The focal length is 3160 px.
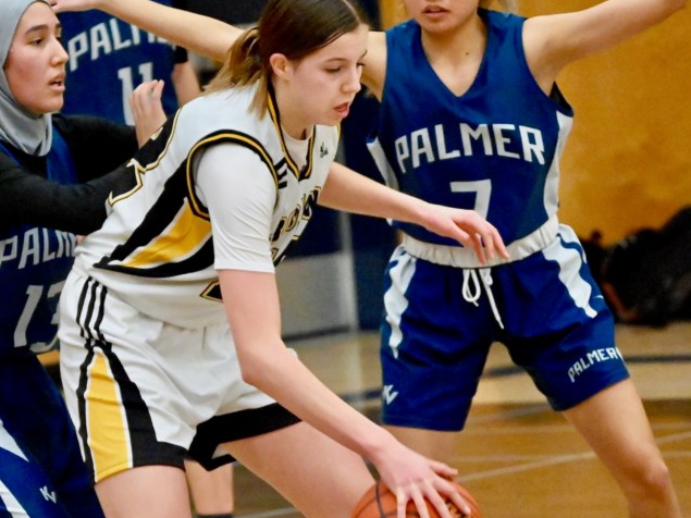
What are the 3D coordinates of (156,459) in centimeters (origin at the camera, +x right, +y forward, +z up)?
(-37, 614, -39)

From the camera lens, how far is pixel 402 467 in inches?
222

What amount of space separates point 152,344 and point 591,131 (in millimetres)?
16723

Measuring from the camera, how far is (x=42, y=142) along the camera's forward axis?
7.04 metres

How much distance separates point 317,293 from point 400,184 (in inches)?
585

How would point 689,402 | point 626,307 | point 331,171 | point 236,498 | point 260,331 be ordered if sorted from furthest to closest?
point 626,307
point 689,402
point 236,498
point 331,171
point 260,331

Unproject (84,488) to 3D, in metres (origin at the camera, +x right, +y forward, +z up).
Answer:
(-0.57, 6.94, -0.50)

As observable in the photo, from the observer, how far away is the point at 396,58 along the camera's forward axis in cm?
778

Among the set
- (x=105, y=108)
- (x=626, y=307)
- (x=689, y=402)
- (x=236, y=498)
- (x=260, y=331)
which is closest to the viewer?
(x=260, y=331)

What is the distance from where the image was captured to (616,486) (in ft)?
39.7

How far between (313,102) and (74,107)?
4.00 m

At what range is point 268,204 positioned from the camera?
5972mm

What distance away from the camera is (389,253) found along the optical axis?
22.5 m

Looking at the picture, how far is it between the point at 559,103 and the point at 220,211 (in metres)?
1.91

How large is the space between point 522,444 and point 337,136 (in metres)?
7.39

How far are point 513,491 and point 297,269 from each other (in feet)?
32.8

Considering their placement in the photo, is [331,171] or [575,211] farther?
[575,211]

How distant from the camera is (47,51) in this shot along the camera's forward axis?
6887 millimetres

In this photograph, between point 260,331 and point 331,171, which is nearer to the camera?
point 260,331

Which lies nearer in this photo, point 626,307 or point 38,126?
point 38,126

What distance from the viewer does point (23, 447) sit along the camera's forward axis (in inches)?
267

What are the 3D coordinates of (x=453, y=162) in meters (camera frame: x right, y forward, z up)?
(0.26, 7.53, 0.23)

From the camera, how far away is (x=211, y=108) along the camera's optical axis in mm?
6151
